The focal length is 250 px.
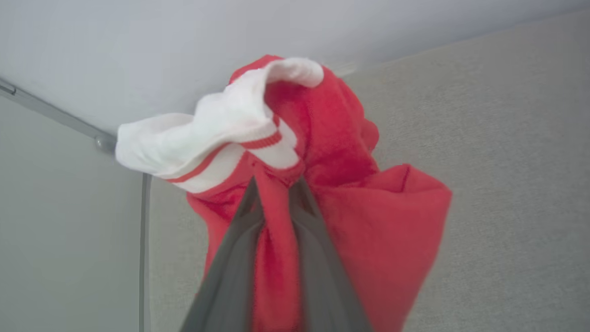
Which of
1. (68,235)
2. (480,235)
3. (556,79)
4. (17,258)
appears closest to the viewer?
(480,235)

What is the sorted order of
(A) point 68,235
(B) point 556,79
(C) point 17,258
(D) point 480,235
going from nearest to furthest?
(D) point 480,235
(B) point 556,79
(C) point 17,258
(A) point 68,235

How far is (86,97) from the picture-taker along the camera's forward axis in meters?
0.492

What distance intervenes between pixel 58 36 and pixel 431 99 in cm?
59.5

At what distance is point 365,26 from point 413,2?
0.288 ft

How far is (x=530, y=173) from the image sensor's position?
29.1cm

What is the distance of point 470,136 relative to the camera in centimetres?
32.2

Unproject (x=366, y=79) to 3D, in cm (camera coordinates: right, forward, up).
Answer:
(11.7, 39.9, 14.1)

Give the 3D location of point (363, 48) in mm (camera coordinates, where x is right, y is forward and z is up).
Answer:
(140, 500, 241)

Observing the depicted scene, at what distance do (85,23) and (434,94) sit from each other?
1.800 ft

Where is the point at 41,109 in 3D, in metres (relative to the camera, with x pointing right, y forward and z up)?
(-0.521, 0.467, 0.117)

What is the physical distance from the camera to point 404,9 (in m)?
0.432

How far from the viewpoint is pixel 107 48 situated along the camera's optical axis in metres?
0.404

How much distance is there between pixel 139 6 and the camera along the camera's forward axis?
353 mm

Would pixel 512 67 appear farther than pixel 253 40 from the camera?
No

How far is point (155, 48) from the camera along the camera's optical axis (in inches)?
16.58

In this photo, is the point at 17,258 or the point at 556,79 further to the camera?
the point at 17,258

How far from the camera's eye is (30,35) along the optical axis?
0.354m

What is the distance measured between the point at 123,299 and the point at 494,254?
0.698 metres

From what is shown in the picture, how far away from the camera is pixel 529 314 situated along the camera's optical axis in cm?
24.5

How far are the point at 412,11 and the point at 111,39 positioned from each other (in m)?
0.530

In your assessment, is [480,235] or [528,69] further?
[528,69]

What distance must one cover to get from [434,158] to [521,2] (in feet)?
1.377
